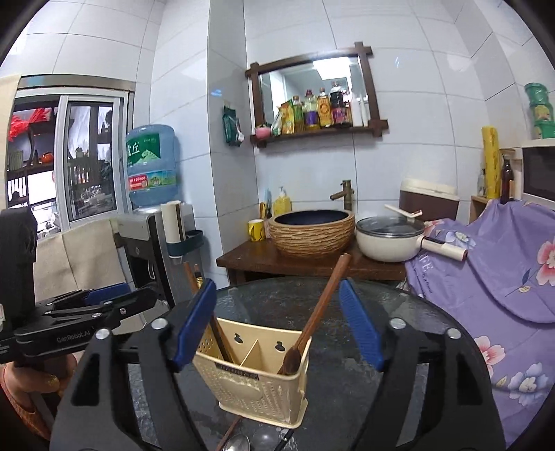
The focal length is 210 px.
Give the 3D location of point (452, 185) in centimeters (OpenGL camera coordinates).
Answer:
(94.4, 20.8, -85.0)

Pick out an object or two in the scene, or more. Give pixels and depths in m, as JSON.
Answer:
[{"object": "wooden spoon", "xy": [293, 357], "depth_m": 0.153}, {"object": "beige slotted utensil holder", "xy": [253, 378], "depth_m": 0.179}]

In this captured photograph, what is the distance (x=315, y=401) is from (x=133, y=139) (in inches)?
43.76

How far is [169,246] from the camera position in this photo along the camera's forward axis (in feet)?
2.736

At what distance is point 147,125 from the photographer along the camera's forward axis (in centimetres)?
77.7

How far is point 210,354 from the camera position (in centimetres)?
24.9

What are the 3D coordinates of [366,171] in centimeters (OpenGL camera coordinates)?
(47.0, 27.6, -104.0)

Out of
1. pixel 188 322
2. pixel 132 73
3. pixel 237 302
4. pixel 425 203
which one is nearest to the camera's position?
pixel 188 322

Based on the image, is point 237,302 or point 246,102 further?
point 246,102

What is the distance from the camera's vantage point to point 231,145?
103.3 centimetres

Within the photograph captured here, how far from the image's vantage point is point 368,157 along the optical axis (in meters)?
1.016

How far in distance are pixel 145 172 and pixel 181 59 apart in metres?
0.716

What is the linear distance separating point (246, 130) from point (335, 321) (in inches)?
43.77

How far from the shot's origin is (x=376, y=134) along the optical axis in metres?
0.945

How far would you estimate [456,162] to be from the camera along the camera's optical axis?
81.1 cm

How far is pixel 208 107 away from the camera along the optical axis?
865 mm

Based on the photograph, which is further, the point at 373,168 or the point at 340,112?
the point at 373,168

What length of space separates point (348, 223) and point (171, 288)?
836 mm
